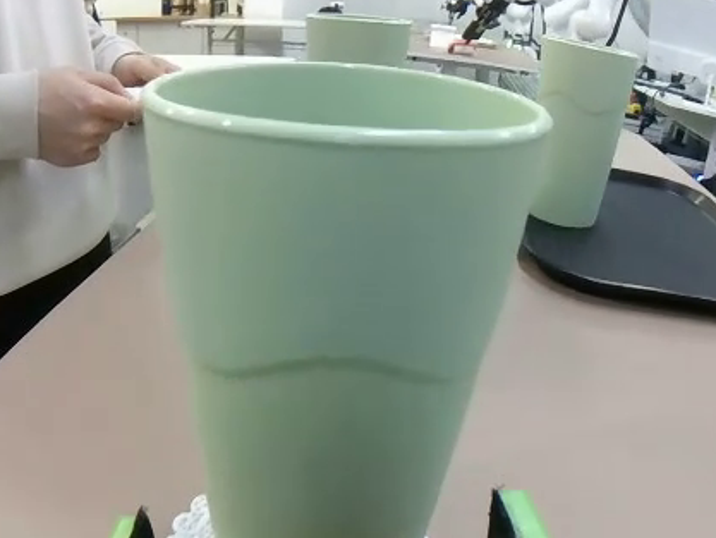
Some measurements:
| direct distance the pale mint-green plastic tumbler at column 345, row 332–pixel column 383, row 449 | 3.4cm. |
| 3D distance between pixel column 697, row 482 and pixel column 188, row 224 | 26.1cm. |
| pixel column 648, row 315 / pixel column 174, row 325 distance | 31.1cm. |
| front-most of the pale mint-green plastic tumbler at column 345, row 332, pixel column 697, row 482 | The pale mint-green plastic tumbler at column 345, row 332. |
